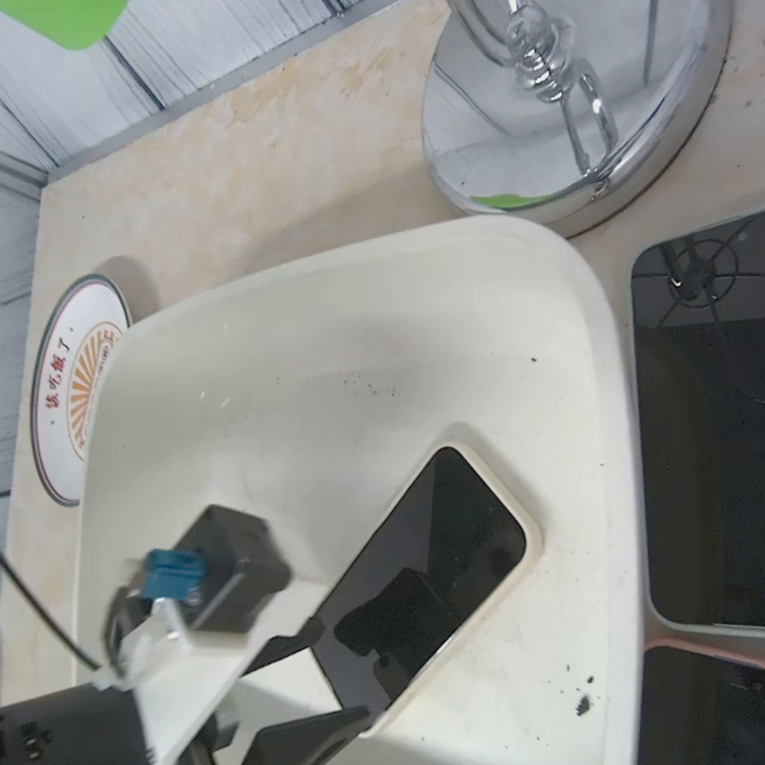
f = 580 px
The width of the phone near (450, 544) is 2.6 inches.
